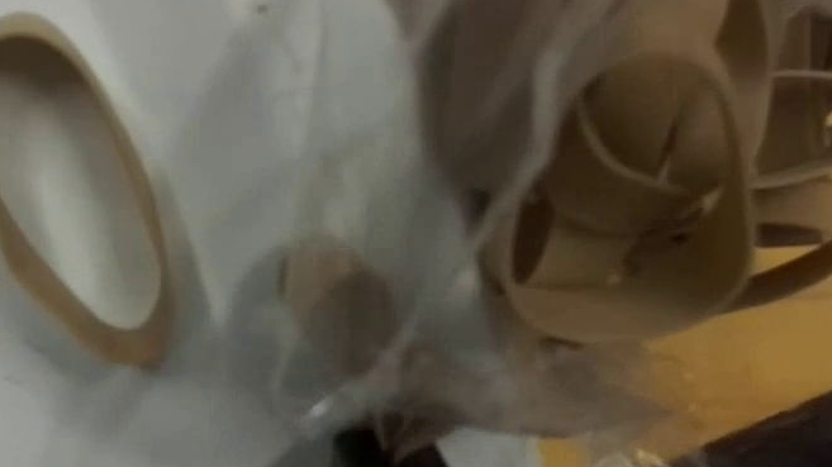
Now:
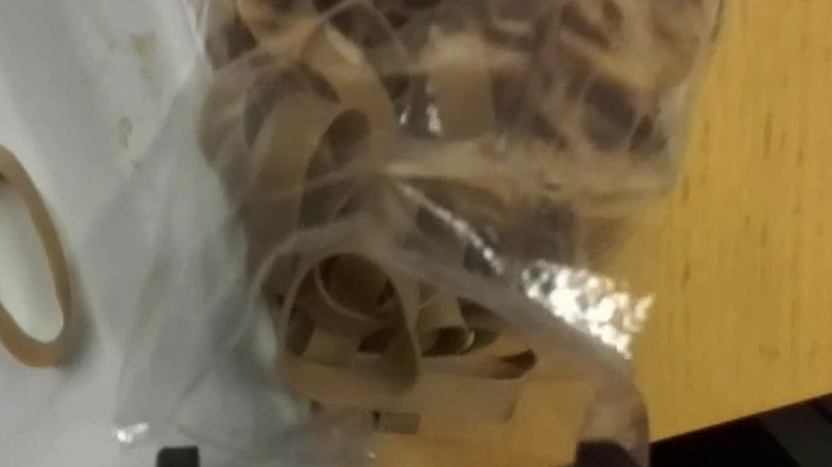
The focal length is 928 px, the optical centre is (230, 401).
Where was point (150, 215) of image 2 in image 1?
[278, 99]
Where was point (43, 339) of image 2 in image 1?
[125, 325]
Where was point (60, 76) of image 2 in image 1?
out of view
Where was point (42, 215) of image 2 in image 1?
[112, 122]
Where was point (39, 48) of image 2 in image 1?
out of view
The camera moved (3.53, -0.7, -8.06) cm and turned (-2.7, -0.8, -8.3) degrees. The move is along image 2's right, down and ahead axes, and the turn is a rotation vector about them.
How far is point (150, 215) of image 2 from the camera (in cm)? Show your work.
In image 1: (278, 99)
Lens distortion: small
Without the rotation = (278, 99) rotated by (2.7, 0.8, 8.3) degrees = (339, 61)
Disparity in x = 339 - 150 = 189 px
Pixels from centre = 339 - 230 = 109 px
Depth = (focal length * move right - pixels from centre * move ahead) / disparity = (928 * 3.53 - 109 * (-8.06)) / 189 = (3275.84 - (-878.54)) / 189 = 4154.38 / 189 = 22.0 cm
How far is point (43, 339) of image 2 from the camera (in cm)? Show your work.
In image 1: (125, 325)
Lens distortion: small
Without the rotation = (125, 325) rotated by (2.7, 0.8, 8.3) degrees = (153, 268)
Disparity in x = 153 - 43 = 110 px
Pixels from centre = 153 - 230 = -77 px
Depth = (focal length * move right - pixels from centre * move ahead) / disparity = (928 * 3.53 - (-77) * (-8.06)) / 110 = (3275.84 - 620.62) / 110 = 2655.22 / 110 = 24.1 cm
